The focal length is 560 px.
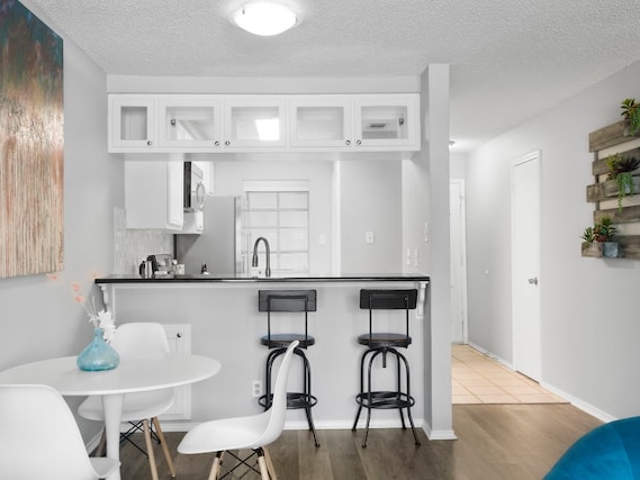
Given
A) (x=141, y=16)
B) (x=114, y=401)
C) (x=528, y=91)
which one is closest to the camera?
(x=114, y=401)

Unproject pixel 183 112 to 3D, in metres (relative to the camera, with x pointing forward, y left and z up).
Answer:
(3.90, 0.96, 0.89)

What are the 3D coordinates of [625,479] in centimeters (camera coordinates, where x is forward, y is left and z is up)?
(145, -79, -62)

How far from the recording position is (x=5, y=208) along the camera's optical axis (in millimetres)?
2347

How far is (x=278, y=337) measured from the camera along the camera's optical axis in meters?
3.62

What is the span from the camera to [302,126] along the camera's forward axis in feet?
13.4

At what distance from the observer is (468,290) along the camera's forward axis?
7026mm

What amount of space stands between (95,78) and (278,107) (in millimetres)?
1198

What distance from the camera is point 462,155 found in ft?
23.5

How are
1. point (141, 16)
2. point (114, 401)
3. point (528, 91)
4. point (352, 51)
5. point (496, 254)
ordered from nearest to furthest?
point (114, 401) → point (141, 16) → point (352, 51) → point (528, 91) → point (496, 254)

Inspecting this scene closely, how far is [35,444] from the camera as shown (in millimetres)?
1728

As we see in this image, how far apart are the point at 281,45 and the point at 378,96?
0.87 m

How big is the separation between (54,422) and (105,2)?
1990 millimetres

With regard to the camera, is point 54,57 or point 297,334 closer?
point 54,57

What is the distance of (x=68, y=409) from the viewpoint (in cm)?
174

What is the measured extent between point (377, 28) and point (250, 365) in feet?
7.54

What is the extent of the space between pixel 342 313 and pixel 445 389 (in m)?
0.84

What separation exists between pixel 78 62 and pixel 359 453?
9.42 ft

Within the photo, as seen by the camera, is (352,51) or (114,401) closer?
(114,401)

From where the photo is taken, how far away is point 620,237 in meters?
3.82

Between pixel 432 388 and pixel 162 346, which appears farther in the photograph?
pixel 432 388

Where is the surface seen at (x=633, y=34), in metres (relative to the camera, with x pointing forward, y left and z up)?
(3.21, -1.79, 1.17)

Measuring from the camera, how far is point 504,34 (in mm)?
3183
